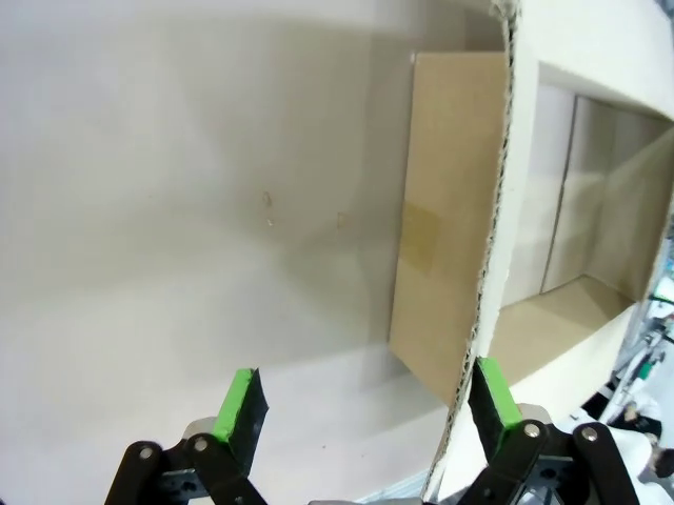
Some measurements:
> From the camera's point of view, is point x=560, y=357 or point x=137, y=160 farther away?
point x=560, y=357
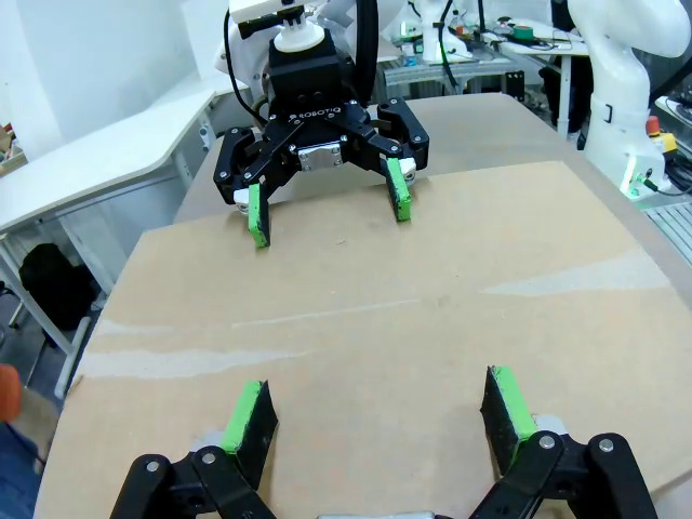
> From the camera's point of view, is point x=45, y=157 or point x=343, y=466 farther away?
point x=45, y=157
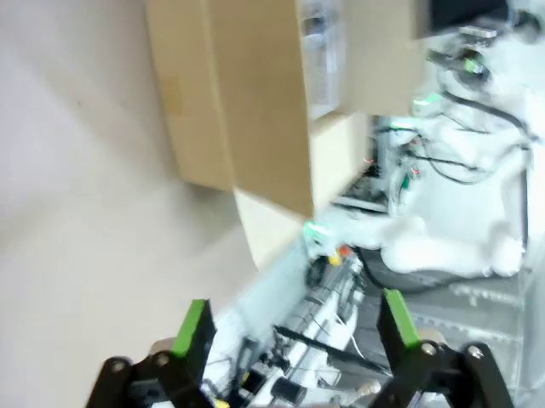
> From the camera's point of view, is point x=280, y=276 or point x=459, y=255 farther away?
point x=280, y=276
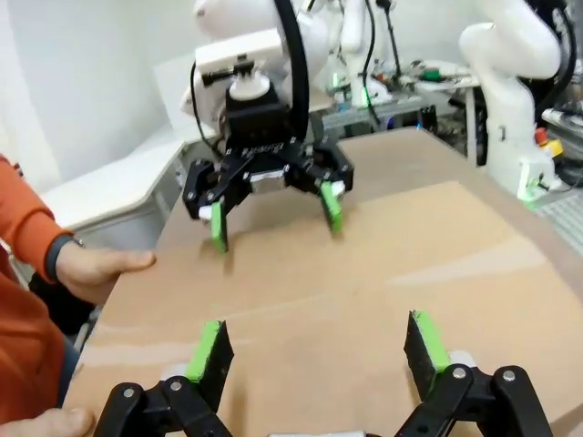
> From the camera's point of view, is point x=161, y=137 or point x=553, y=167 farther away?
point x=161, y=137
